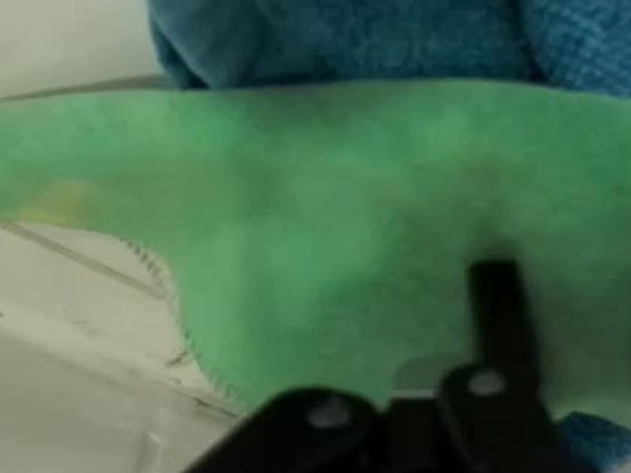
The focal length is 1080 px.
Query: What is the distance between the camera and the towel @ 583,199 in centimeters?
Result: about 14.5 centimetres
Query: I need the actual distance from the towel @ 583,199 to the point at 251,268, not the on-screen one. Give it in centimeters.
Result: about 5.5 centimetres
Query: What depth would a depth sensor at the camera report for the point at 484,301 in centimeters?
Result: about 15.2 centimetres
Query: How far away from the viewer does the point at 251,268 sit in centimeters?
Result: about 17.3 centimetres
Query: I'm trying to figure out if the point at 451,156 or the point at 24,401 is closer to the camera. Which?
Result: the point at 451,156
